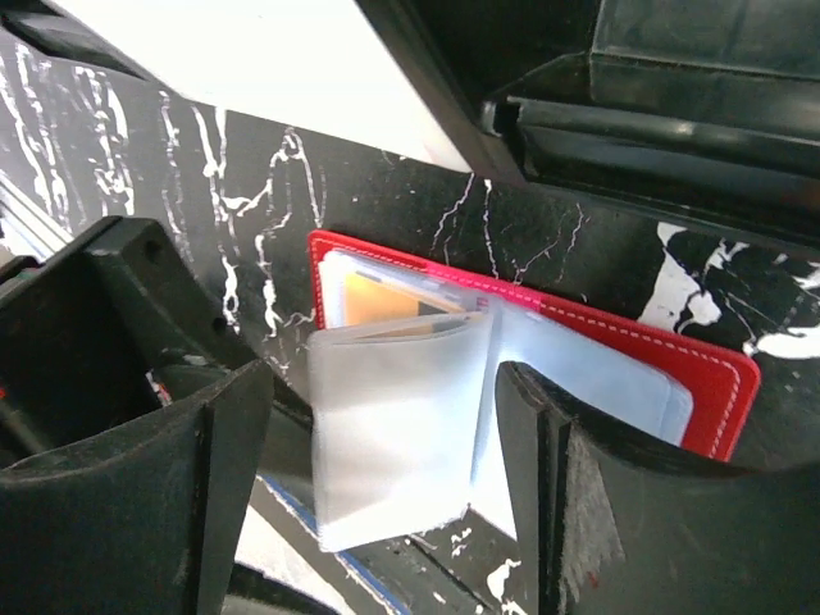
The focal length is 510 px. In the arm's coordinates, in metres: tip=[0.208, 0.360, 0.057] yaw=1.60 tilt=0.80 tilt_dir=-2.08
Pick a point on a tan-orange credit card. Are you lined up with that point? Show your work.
Tan-orange credit card: pixel (381, 305)
Spot straight below the gripper: (411, 350)
Gap right in the image ≈ -0.028 m
Gap up in the image ≈ 0.000 m
Image right, in the arm's axes = (cos(yaw), sin(yaw)) = (cos(1.60), sin(1.60)) = (-0.029, 1.000)
Image up, in the arm's axes = (-sin(yaw), cos(yaw)) = (-1.000, -0.029)
Move = gap right * image right + gap up * image up = -0.028 * (-0.029, 1.000) + 0.000 * (-1.000, -0.029) = (0.001, -0.028) m
New position = tip + move = (0.208, 0.360) + (0.001, -0.028) = (0.209, 0.332) m
Length of the move = sqrt(0.001^2 + (-0.028)^2) = 0.028 m
Lined up (within 0.02 m)? 0.028 >= 0.02, so no
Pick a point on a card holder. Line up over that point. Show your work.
Card holder: pixel (700, 379)
Spot straight below the gripper: (411, 350)
Gap right in the image ≈ 0.074 m
Gap up in the image ≈ 0.009 m, ignoring height (the point only appears below the landing spot because of the viewpoint)
Image right, in the arm's axes = (cos(yaw), sin(yaw)) = (cos(1.60), sin(1.60)) = (-0.029, 1.000)
Image up, in the arm's axes = (-sin(yaw), cos(yaw)) = (-1.000, -0.029)
Move = gap right * image right + gap up * image up = 0.074 * (-0.029, 1.000) + 0.009 * (-1.000, -0.029) = (-0.011, 0.074) m
New position = tip + move = (0.208, 0.360) + (-0.011, 0.074) = (0.197, 0.434) m
Length of the move = sqrt((-0.011)^2 + 0.074^2) = 0.075 m
Lined up before the move (within 0.02 m)? 0.075 >= 0.02, so no
